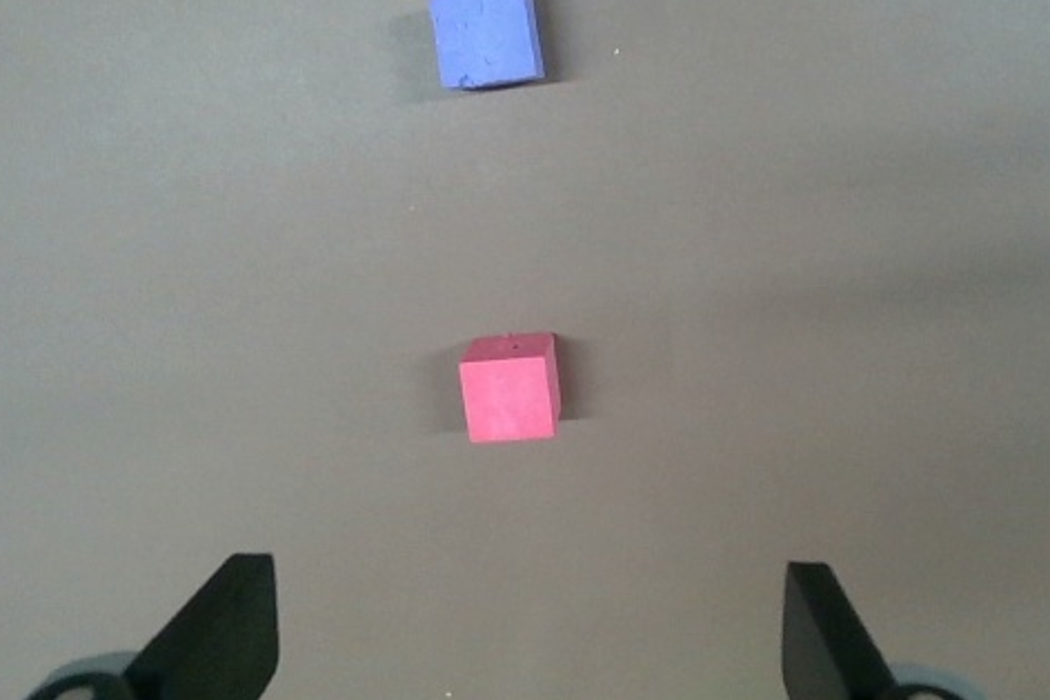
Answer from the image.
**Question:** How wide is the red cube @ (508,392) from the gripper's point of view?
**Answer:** 6.7 cm.

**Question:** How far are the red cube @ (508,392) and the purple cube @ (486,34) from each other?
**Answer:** 23.7 cm.

